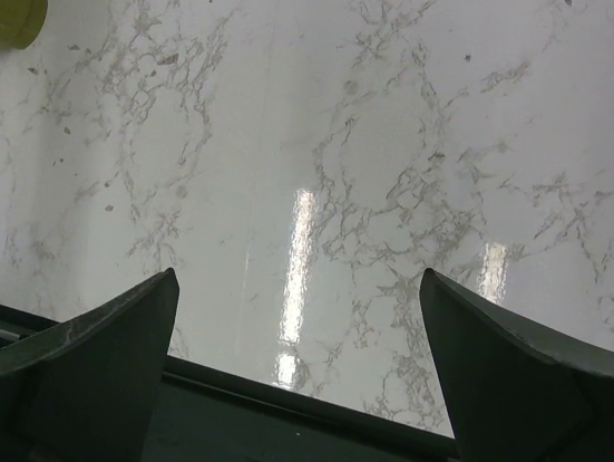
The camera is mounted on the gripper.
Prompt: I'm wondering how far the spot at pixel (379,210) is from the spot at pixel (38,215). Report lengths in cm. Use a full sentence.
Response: The distance separating the spot at pixel (38,215) and the spot at pixel (379,210) is roughly 39.4cm.

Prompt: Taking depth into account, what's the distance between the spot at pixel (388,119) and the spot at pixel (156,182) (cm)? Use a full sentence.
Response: The spot at pixel (388,119) and the spot at pixel (156,182) sit about 24.0cm from each other.

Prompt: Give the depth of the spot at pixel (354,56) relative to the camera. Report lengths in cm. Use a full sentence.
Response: The spot at pixel (354,56) has a depth from the camera of 37.6cm.

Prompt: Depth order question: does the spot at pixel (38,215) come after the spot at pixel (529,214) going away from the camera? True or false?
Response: true

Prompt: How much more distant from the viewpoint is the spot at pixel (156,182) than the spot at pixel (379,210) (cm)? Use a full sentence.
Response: The spot at pixel (156,182) is more remote from the camera than the spot at pixel (379,210) by 7.0cm.

